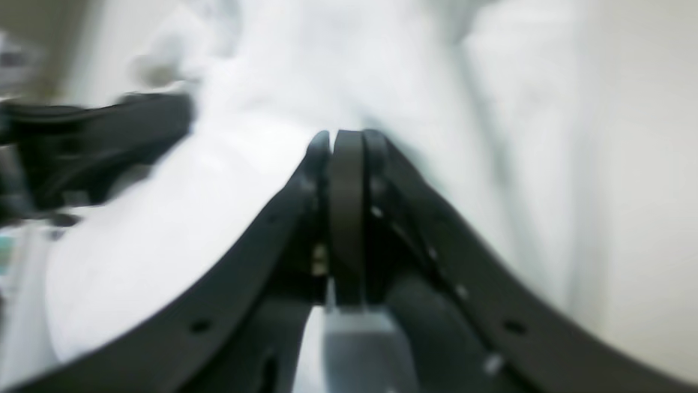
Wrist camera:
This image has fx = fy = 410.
**Question:** Tell me the distance from the camera to the spot at (511, 123). (in cm)
**Answer:** 12.3 centimetres.

**Question:** The spot at (562, 163) — depth (cm)?
**Answer:** 11.3 centimetres.

**Question:** Verify: the spot at (574, 31) has smaller depth from the camera than the spot at (302, 215). Reply YES or NO.
**Answer:** NO.

**Question:** what's the real distance the spot at (691, 168) to the spot at (302, 215)
(in cm)
**Answer:** 9.3 centimetres.

**Question:** How far away from the viewer does the spot at (589, 189) sit (cm)?
**Answer:** 10.7 centimetres.

**Question:** What's the camera depth reading for the spot at (566, 2) (cm)?
**Answer:** 11.9 centimetres.

